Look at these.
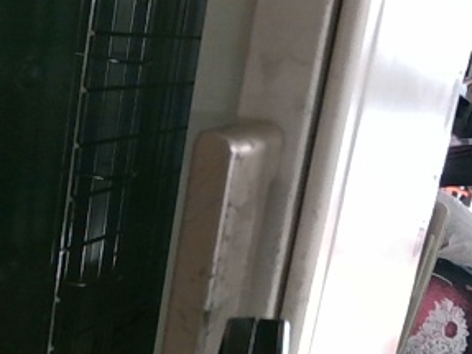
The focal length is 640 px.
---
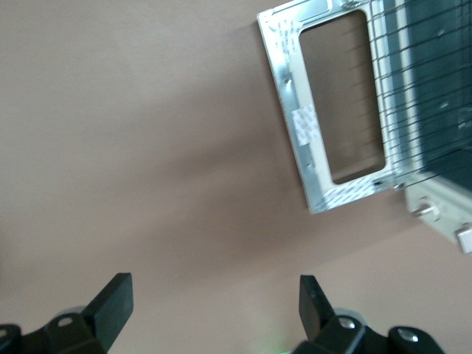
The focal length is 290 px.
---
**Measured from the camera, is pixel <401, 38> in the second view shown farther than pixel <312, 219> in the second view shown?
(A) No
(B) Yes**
A

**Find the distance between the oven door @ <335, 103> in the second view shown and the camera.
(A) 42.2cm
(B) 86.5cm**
A

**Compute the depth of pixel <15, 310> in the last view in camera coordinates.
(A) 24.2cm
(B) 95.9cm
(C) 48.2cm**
C

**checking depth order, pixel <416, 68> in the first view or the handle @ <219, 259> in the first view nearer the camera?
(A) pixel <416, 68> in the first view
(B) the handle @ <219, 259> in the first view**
B

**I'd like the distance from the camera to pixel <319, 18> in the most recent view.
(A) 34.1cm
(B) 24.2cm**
A

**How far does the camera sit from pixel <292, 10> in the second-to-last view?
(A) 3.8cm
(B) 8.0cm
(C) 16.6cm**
C

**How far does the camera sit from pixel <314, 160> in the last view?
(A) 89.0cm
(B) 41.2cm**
B

